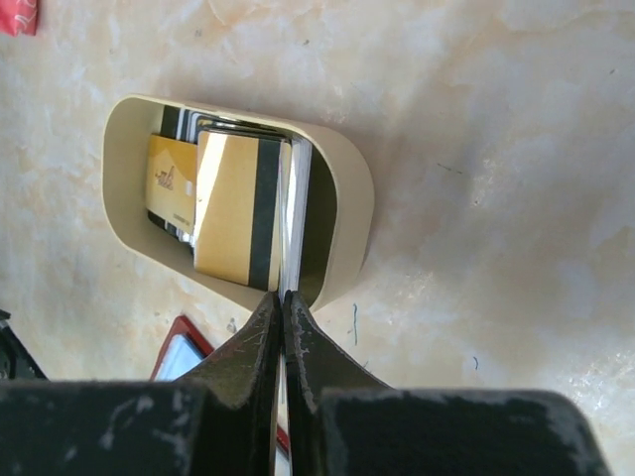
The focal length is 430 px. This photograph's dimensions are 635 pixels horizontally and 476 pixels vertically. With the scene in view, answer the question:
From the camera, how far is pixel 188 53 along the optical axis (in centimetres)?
28.3

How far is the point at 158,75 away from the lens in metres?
0.303

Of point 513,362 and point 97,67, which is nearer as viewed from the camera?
point 513,362

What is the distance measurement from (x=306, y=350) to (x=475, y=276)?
0.451ft

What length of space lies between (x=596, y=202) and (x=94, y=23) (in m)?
0.369

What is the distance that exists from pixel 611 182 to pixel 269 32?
0.187 m

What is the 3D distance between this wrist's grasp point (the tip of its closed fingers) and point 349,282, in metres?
0.084

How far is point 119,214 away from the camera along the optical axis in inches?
11.71

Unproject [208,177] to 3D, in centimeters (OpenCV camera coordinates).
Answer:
(-6.2, -3.4, 24.0)

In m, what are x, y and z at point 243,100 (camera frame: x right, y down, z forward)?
(-0.046, -0.085, 0.264)

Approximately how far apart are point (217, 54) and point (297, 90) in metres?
0.068

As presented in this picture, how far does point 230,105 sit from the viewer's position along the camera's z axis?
0.888 feet

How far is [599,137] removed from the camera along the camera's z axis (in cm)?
17.1

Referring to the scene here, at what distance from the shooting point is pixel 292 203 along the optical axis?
0.201 m

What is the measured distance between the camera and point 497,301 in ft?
0.663

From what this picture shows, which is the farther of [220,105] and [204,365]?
[220,105]

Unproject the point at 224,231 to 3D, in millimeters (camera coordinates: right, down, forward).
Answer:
(-54, -4, 247)

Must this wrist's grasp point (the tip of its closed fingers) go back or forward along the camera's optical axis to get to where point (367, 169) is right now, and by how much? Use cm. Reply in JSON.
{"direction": "forward", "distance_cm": 6.8}

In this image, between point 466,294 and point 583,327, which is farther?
point 466,294

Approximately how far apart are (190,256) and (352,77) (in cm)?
15.1

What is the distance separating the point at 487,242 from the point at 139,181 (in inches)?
9.42

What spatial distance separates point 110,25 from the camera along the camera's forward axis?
1.064 ft

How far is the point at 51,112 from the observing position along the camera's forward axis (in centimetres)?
39.4

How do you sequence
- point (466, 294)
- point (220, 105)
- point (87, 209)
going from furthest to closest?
point (87, 209) → point (220, 105) → point (466, 294)

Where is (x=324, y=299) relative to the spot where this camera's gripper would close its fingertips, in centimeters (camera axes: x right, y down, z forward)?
(1.5, 0.9, 6.1)

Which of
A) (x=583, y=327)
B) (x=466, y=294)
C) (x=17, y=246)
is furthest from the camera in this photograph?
(x=17, y=246)

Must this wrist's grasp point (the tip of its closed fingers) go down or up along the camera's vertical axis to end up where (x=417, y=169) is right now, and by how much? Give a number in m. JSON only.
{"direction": "up", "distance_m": 0.055}
